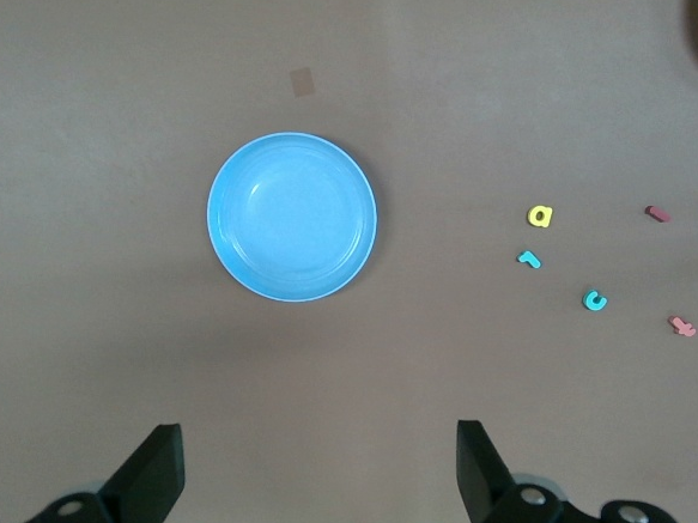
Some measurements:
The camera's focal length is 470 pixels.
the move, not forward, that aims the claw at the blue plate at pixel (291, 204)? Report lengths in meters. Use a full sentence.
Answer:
For the TCP to aim directly at the blue plate, the required in-plane correction is 0.063 metres to the left and 0.092 metres up.
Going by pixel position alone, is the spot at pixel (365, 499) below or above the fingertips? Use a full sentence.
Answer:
The spot at pixel (365, 499) appears below the fingertips in the picture.
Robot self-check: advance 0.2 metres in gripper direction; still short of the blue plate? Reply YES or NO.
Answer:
YES
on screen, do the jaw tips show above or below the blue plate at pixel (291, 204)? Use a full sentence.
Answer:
The jaw tips appear below the blue plate at pixel (291, 204) in the shot.
